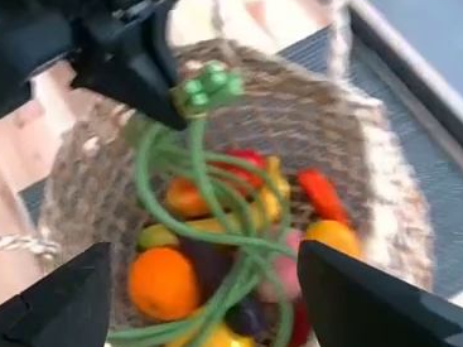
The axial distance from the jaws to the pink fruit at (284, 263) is 24.7 cm.
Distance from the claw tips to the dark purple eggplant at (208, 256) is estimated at 30.1 cm.
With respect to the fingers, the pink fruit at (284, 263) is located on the right.
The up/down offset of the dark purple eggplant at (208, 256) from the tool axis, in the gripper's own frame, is 15.2 cm down.
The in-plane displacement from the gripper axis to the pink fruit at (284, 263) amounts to 9.6 cm right and 15.2 cm down.
